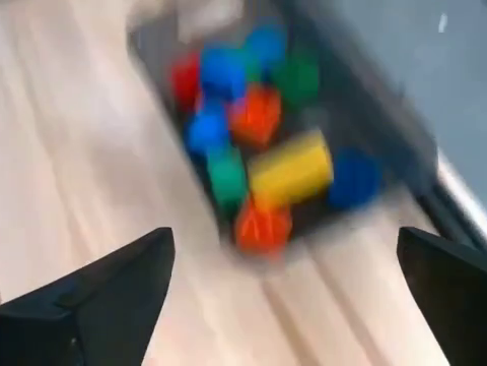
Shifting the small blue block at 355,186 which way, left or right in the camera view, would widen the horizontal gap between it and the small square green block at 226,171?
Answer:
Right.
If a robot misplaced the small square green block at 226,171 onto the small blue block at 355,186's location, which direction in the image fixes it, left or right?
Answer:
Left.
